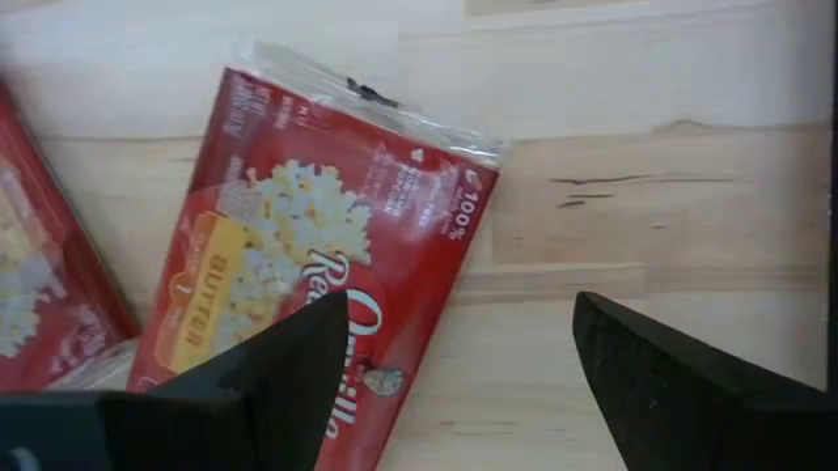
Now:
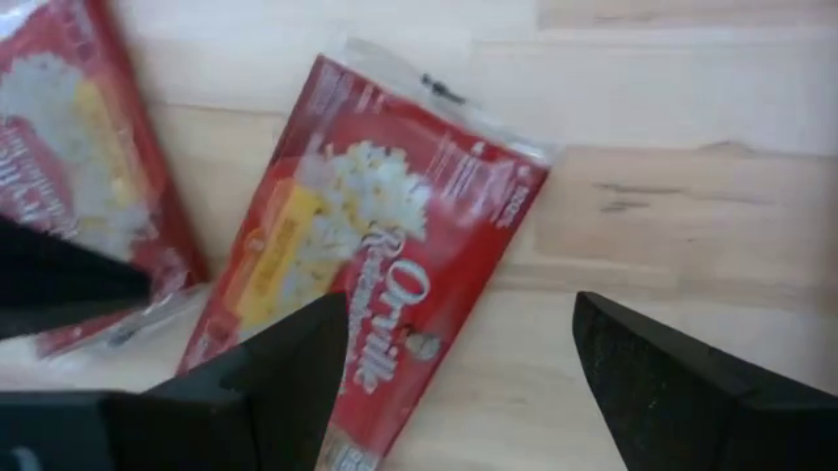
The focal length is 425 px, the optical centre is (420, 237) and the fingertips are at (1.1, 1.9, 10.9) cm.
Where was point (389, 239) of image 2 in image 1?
[332, 266]
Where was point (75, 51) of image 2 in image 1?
out of view
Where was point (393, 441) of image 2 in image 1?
out of view
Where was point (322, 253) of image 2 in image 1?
[259, 290]
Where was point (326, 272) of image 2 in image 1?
[266, 311]
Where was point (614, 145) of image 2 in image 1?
[565, 136]
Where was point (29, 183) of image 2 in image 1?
out of view
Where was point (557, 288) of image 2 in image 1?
[523, 297]
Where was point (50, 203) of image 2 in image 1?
out of view
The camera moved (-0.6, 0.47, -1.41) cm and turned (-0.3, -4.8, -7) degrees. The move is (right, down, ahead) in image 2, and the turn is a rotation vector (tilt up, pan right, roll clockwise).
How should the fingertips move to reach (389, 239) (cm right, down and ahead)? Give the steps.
Same point in image 1: (332, 266)
Lens distortion: small
Without the rotation = (332, 266) rotated by (0.3, 4.8, 7) degrees = (366, 255)
Parallax in x = 366 − 389 = -23 px
Pixels from centre = 366 − 420 = -54 px
Depth = (focal length × move right − pixels from centre × move ahead) ÷ parallax = (425 × (-0.6) − (-54) × (-1.41)) ÷ (-23) = (-255 − 76.14) ÷ (-23) = -331.14 ÷ (-23) = 14.4 cm
Right of the camera = (x − centre x) × depth ÷ focal length = (389 − 420) × 14.4 ÷ 425 = -1.1 cm
Down from the camera = (y − centre y) × depth ÷ focal length = (239 − 237) × 14.4 ÷ 425 = 0.1 cm
From the fingertips = (right, down, depth) − fingertips = (-1.1, 0.1, 14.4) − (1.1, 1.9, 10.9) = (-2.2, -1.8, 3.5) cm
Is that point where the fingertips would close? no
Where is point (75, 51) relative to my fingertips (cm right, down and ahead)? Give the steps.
Same point in image 1: out of view, so can't triangulate
Depth by eye ≈ 17.3 cm
Right of the camera ≈ -14.3 cm
Down from the camera ≈ -7.7 cm
From the fingertips = (right, down, depth) − fingertips = (-14.3, -7.7, 17.3) − (1.1, 1.9, 10.9) = (-15.4, -9.6, 6.4) cm
Is that point where the fingertips would close? no
